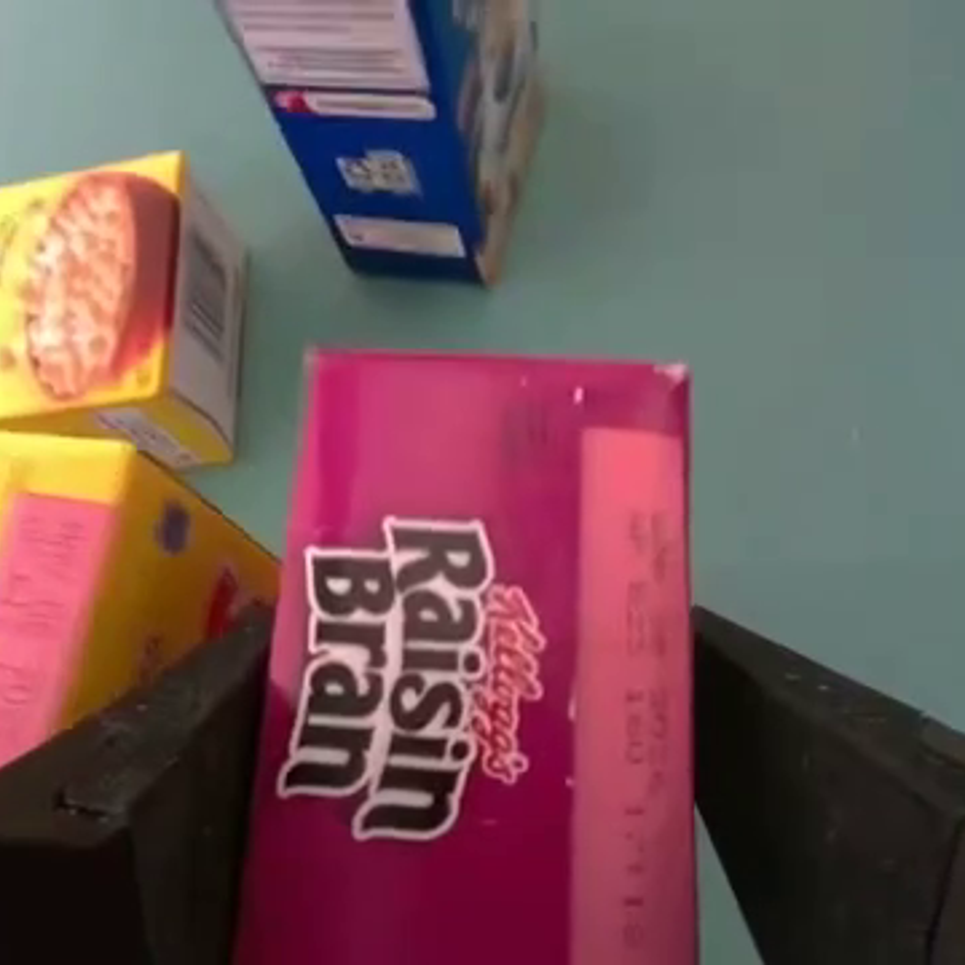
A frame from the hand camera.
### Can you confirm the jaws are lined up with the blue box at 398,79 to within 3cm? (yes/no)
no

### Advance the TCP 18cm along its approach direction: would it remain short of the blue box at 398,79? (yes/no)
no

### For the next grasp on the yellow box at 22,306, shift left or shift right? Tell me briefly.
Left, as far as I can tell.

### Estimate the straight-line distance from the gripper tips to the pink Raisin Bran box at 475,800. Tell me briefly.
It's 3.1cm.

